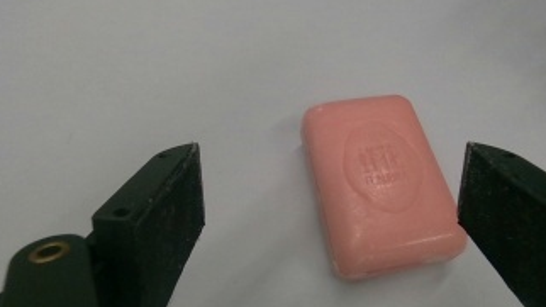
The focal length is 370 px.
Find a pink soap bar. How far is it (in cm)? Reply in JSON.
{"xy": [394, 231], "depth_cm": 13.7}
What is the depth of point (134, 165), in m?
0.179
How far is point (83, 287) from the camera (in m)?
0.056
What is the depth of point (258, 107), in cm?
20.0
